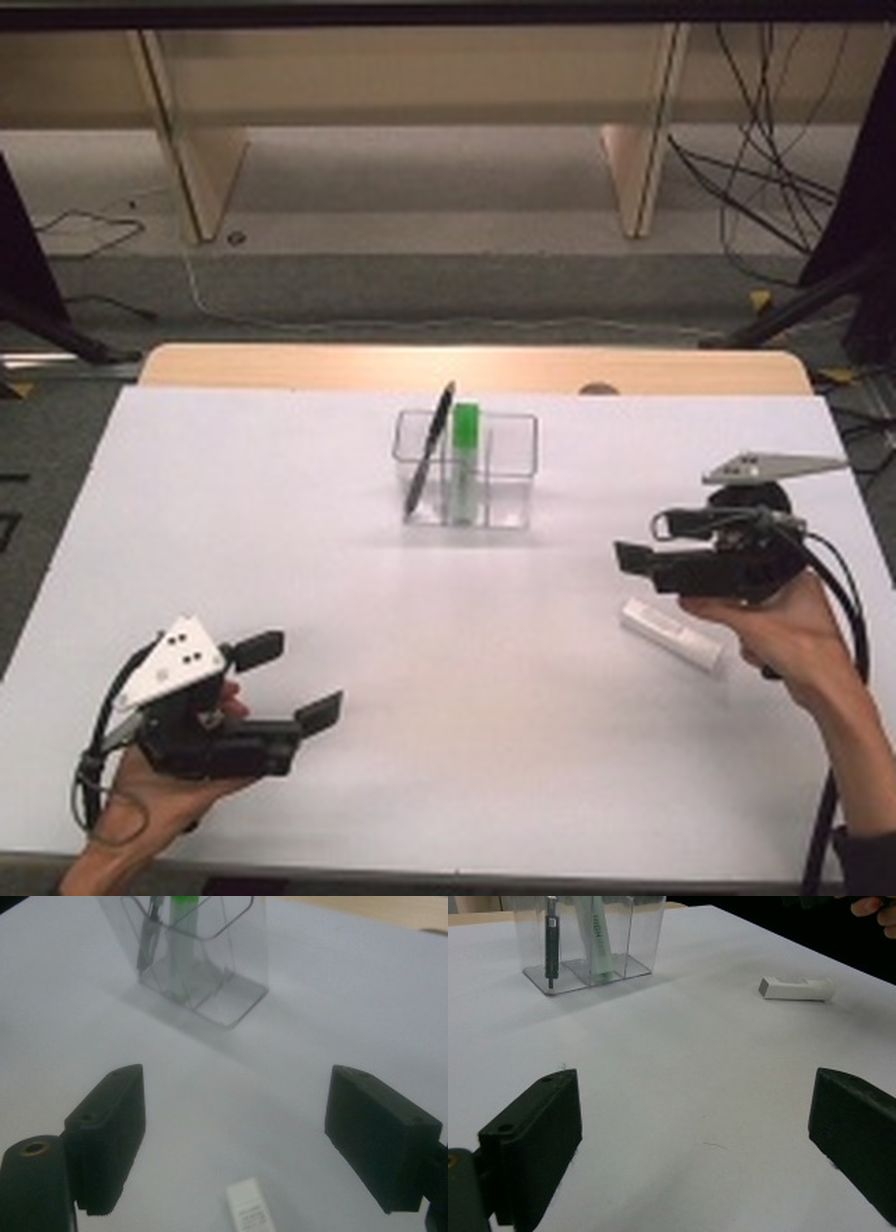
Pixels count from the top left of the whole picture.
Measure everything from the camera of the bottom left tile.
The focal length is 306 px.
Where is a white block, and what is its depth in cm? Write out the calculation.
Location: (248, 1208)
Edge pixels: (232, 1215), (266, 1203)
Apparent size = √((266 − 232)² + (1215 − 1203)²) = 36 px
Real size ≈ 1.9 cm
Depth = focal length × real size ÷ apparent size = 306 × 1.9 ÷ 36 = 16.1 cm
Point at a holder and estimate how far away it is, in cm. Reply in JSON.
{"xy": [220, 980], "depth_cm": 21.3}
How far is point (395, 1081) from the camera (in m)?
0.202
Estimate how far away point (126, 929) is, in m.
0.245
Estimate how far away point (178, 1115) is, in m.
0.220
